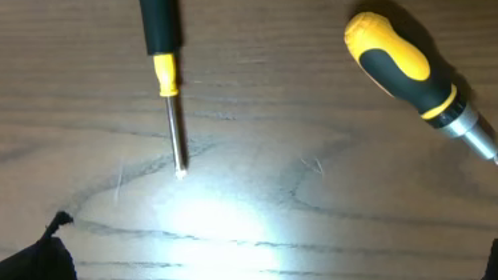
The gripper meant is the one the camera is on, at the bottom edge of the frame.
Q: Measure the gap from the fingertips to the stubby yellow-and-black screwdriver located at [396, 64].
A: Measured at the fingertips, my distance to the stubby yellow-and-black screwdriver located at [396, 64] is 15.1 centimetres.
